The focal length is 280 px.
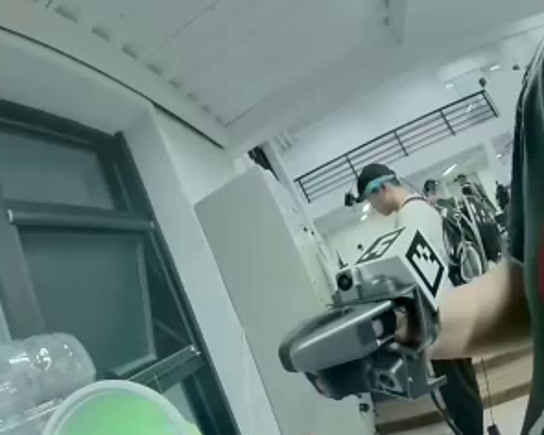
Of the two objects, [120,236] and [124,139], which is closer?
[120,236]

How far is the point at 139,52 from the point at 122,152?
60.9cm

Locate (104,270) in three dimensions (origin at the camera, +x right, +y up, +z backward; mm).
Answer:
(-782, -215, -1144)

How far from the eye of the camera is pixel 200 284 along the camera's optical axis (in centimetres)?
139.1

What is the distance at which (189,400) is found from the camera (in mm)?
1274

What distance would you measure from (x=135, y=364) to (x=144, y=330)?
0.629ft

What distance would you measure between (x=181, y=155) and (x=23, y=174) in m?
0.903

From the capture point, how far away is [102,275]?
111.8 centimetres

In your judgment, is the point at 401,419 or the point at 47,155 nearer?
the point at 47,155

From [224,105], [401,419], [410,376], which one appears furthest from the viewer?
[224,105]

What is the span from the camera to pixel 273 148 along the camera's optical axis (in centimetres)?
638.4

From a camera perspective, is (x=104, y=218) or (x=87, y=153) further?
(x=87, y=153)

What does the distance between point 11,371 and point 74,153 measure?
1.566 m

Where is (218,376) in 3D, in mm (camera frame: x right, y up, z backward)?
(-248, -833, -1293)

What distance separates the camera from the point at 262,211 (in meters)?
1.346

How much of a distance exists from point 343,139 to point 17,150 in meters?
5.935

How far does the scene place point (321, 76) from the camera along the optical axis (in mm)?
2409

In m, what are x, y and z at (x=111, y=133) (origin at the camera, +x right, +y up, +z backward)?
(-0.939, 0.578, -1.589)

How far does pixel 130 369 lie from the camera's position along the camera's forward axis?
1.030m

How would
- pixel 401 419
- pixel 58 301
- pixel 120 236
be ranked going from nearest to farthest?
pixel 58 301, pixel 120 236, pixel 401 419

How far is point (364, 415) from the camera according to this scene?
1.173 meters

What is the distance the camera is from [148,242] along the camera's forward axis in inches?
55.98

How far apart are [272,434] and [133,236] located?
130.7 centimetres
